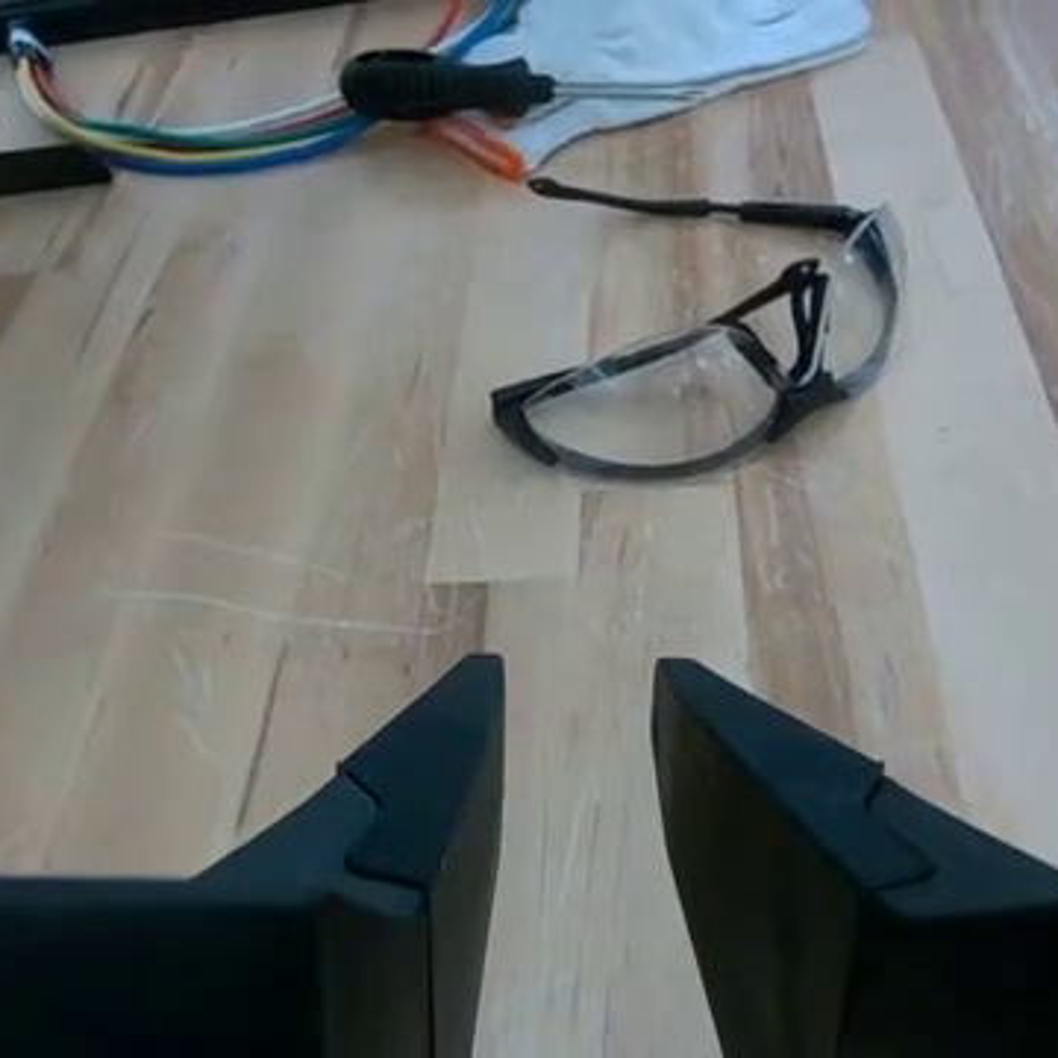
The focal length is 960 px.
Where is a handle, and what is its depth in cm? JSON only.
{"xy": [404, 86], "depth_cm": 39.4}
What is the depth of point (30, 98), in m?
0.481
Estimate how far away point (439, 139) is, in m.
0.415
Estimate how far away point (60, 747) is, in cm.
26.1
